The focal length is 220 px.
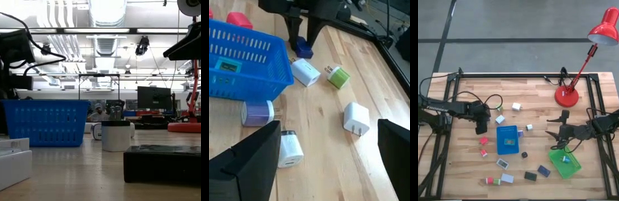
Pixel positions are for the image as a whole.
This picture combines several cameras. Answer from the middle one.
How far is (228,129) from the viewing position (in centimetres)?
27.2

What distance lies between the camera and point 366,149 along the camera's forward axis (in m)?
0.35

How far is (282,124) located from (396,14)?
205.11 inches

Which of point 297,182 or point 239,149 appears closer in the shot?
point 239,149

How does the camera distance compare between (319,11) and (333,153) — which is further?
(319,11)

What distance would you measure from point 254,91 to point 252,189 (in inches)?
9.09

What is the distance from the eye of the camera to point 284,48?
33.8 cm

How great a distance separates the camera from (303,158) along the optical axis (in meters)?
0.29

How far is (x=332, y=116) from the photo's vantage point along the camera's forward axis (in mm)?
367

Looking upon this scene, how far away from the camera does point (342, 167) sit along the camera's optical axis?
0.31 metres

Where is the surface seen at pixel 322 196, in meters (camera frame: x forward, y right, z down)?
(0.266, 0.016, 0.118)

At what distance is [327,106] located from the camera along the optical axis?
380mm

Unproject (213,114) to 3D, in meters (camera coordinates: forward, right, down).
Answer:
(0.275, -0.122, 0.018)

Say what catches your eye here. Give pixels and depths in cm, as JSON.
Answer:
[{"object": "blue basket", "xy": [222, 56], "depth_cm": 34.6}]

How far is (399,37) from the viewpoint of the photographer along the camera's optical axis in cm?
347.3

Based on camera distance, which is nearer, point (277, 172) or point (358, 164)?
point (277, 172)

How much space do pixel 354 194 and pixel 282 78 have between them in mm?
187

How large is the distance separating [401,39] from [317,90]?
3.50m
